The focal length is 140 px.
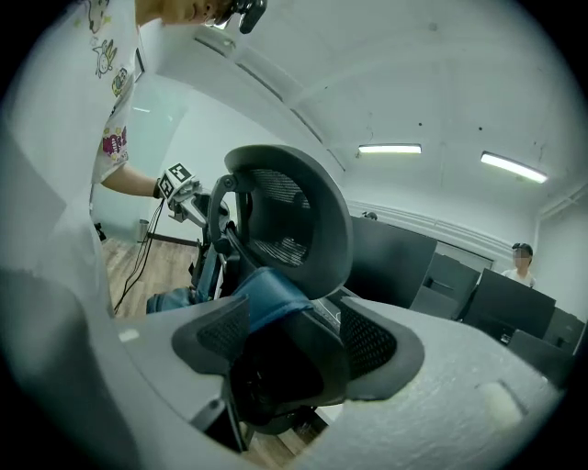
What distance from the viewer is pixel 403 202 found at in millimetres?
2485

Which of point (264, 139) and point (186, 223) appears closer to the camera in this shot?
point (186, 223)

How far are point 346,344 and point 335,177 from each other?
4.141 metres

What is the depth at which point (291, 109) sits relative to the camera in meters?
2.402

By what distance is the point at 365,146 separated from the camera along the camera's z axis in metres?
2.110

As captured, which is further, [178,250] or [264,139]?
[264,139]

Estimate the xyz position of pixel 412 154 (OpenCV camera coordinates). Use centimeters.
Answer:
(260.2, -172.5, 226.5)

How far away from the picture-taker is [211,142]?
1817 millimetres

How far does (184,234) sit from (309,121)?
3.422 metres

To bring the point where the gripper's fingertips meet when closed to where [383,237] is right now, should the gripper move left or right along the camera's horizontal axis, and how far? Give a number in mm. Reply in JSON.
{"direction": "right", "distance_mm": 342}

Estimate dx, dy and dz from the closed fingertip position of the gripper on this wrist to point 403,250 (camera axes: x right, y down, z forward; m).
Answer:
(0.385, 0.007, 0.296)

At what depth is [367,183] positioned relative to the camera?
10.517ft

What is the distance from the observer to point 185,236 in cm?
192.7

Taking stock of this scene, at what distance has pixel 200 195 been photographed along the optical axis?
34.7 centimetres

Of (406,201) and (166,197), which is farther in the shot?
(406,201)

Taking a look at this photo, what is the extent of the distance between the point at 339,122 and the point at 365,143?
27.98 inches

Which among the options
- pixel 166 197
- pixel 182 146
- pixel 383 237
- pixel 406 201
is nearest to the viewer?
pixel 166 197

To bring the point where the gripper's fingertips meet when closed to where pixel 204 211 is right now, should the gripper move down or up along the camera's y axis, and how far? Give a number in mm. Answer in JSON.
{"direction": "up", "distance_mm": 117}

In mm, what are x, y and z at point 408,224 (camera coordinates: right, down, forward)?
(2408, -175, 2436)

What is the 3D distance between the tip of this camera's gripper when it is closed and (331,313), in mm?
517

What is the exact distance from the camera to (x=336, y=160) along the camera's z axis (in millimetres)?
3566

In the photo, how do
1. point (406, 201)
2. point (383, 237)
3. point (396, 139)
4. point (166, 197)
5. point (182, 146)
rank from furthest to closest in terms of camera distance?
1. point (406, 201)
2. point (396, 139)
3. point (182, 146)
4. point (383, 237)
5. point (166, 197)

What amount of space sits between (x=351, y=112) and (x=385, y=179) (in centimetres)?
170.9

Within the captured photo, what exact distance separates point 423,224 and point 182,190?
3444mm

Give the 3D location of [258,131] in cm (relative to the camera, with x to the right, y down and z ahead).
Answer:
(-66.1, -189.2, 221.7)

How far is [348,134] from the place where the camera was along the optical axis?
8.535ft

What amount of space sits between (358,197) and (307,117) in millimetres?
2313
